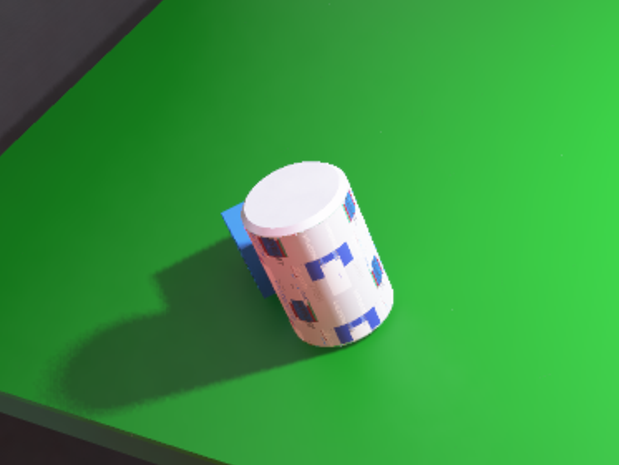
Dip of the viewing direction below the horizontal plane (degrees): 36
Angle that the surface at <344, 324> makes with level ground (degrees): 90
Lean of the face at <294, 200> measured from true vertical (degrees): 90
